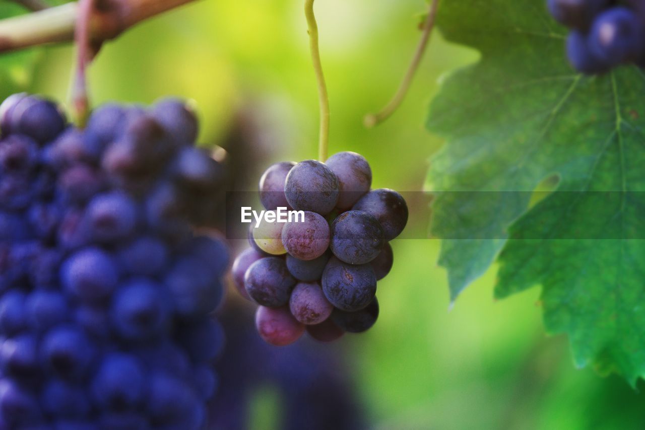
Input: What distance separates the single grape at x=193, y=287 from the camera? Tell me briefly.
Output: 10.9 inches.
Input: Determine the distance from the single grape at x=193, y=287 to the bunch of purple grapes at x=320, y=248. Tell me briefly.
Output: About 1.9 inches.
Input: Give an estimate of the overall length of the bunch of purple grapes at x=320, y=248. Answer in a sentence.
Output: I'd guess 2.1 inches.
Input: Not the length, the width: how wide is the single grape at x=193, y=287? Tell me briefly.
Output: 0.6 inches wide.
